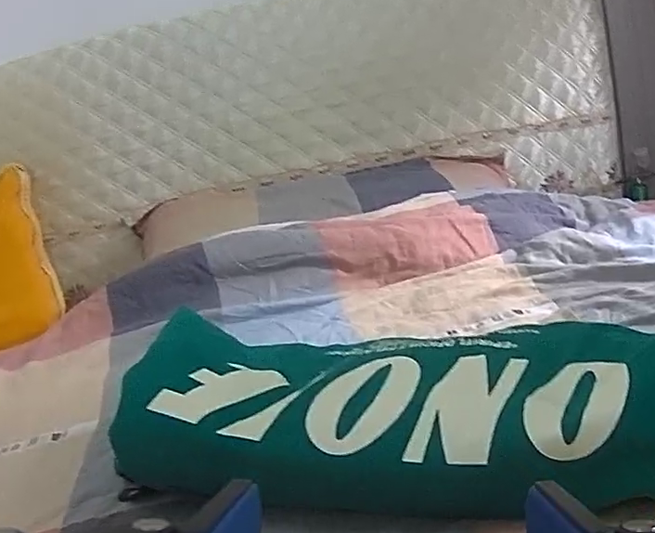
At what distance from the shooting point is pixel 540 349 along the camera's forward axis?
0.498 m

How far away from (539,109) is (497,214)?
433mm

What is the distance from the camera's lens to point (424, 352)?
0.525 meters

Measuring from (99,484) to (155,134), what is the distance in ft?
2.774

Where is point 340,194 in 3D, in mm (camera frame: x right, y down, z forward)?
(21, -129, 1231)

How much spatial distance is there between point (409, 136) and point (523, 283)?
0.533 metres

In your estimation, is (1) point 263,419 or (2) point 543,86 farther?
(2) point 543,86

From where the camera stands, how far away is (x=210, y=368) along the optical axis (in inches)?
22.11

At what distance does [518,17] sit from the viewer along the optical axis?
134.3 cm

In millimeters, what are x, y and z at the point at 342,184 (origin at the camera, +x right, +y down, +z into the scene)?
(27, -151, 1263)

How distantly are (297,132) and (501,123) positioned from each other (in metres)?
0.413

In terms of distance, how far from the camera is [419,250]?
1.005 metres

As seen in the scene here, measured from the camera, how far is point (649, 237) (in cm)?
95.9

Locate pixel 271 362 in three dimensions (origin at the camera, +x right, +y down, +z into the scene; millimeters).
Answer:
(-50, 84, 603)

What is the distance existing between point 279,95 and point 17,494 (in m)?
0.919

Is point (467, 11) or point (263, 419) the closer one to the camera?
point (263, 419)

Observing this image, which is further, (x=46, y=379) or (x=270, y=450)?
(x=46, y=379)

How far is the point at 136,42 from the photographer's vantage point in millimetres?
1283

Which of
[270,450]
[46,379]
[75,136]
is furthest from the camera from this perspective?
[75,136]

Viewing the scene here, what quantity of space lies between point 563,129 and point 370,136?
41.5cm

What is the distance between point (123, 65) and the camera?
4.207ft

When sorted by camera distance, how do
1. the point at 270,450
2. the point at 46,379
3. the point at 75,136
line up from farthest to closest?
the point at 75,136, the point at 46,379, the point at 270,450

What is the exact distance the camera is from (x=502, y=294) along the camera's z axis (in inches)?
34.91
